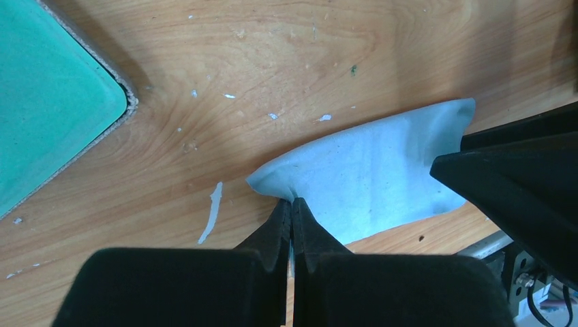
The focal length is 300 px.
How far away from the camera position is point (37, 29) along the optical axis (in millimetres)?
94

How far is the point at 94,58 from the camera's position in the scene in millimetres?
97

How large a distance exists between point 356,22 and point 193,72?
0.244 feet

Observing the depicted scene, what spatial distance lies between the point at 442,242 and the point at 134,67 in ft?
0.71

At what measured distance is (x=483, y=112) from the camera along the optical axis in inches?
7.01

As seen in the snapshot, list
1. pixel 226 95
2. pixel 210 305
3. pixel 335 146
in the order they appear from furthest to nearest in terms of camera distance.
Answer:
pixel 335 146 → pixel 226 95 → pixel 210 305

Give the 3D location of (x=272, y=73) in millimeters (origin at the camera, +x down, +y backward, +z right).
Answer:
(-40, -126, -9)

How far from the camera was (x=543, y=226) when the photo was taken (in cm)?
12.7

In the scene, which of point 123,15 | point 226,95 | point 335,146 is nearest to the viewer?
point 123,15

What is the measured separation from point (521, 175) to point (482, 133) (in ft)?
0.13

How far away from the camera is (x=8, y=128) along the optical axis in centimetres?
10.1

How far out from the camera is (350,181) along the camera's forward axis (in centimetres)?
15.9

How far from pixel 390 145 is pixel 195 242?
112 millimetres

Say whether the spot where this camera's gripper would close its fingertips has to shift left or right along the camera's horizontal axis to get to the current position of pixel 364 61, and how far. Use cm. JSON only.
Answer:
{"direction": "right", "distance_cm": 3.4}

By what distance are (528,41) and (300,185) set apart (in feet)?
0.52

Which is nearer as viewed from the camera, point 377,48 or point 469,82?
point 377,48

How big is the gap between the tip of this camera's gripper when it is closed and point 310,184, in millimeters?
13

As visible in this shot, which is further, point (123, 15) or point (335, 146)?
point (335, 146)

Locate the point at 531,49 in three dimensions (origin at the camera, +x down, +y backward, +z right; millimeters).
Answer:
(-70, -173, 141)

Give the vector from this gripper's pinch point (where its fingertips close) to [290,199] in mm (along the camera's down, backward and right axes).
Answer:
(-2, 0, -1)

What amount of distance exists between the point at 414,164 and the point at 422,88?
0.04 meters

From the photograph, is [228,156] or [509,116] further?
[509,116]

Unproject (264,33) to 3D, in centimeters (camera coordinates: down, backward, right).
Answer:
(-5.4, -11.9, -1.2)

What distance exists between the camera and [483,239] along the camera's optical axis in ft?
0.77

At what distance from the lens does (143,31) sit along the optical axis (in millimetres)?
105

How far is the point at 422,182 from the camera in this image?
17.8cm

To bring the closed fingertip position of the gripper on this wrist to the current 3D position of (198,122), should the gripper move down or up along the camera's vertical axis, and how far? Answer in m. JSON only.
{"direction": "up", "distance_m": 0.037}
